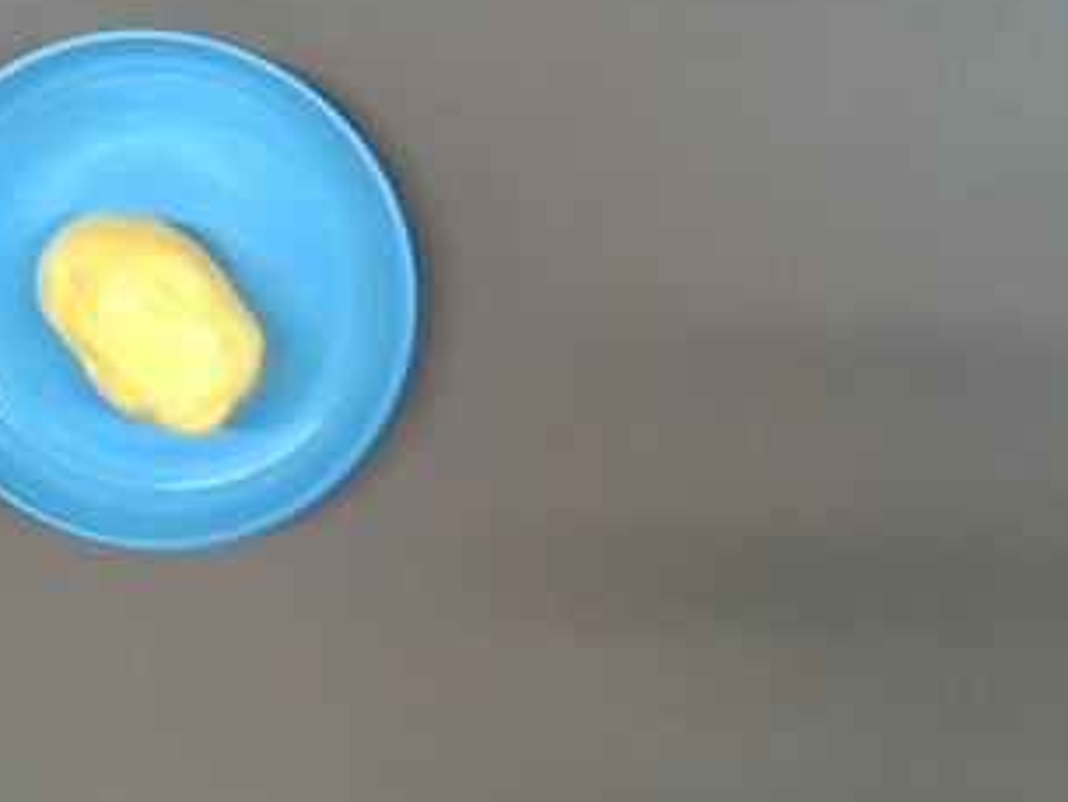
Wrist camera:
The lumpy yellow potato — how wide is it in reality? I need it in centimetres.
5.9 cm
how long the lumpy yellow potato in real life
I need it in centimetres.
8.8 cm
